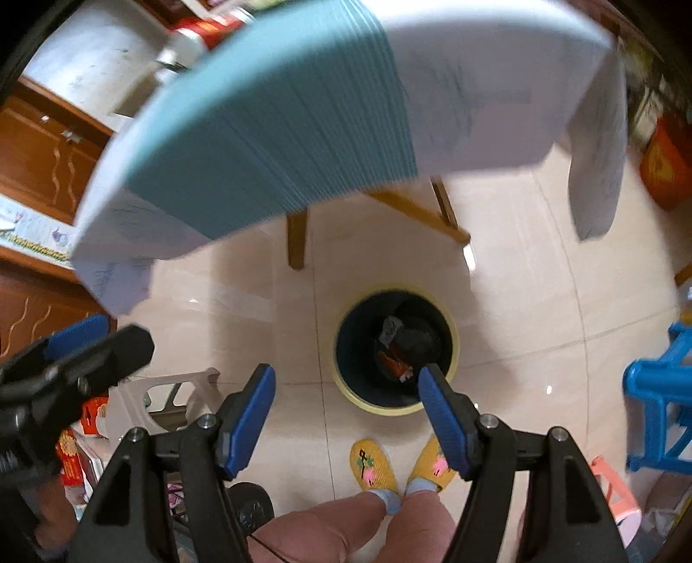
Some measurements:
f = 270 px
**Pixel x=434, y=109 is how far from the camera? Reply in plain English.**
From the look of it, pixel x=434, y=109 is 13.0 cm from the camera.

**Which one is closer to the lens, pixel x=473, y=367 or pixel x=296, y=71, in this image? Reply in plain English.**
Of pixel x=296, y=71 and pixel x=473, y=367, the one nearer the lens is pixel x=296, y=71.

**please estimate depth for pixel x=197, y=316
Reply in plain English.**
Measured from the camera, pixel x=197, y=316 is 93.5 cm away.

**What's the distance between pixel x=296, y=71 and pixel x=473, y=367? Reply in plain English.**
Going straight from pixel x=296, y=71 to pixel x=473, y=367 covers 65.8 cm.

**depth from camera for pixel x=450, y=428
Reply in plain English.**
Relative to the camera, pixel x=450, y=428 sits at a depth of 7.5 cm.

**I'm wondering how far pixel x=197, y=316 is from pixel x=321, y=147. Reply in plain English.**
From pixel x=321, y=147 to pixel x=197, y=316 it is 98.0 cm.

